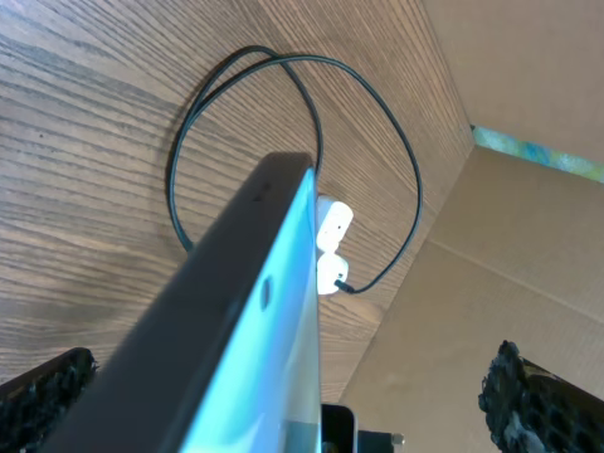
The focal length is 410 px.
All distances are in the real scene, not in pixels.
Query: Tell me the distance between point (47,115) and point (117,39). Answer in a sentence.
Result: The Euclidean distance from point (47,115) to point (117,39) measures 0.064 m.
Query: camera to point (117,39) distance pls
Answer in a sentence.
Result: Seen from the camera, point (117,39) lies at a depth of 0.255 m.
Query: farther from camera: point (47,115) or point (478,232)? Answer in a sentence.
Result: Of point (47,115) and point (478,232), the camera is farther from point (478,232).
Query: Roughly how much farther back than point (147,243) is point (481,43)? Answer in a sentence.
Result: Taking point (147,243) as the reference, point (481,43) is farther away by 0.176 m.
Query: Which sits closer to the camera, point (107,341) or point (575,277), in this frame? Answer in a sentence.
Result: Looking at point (107,341) and point (575,277), what sits nearer the lens is point (107,341).
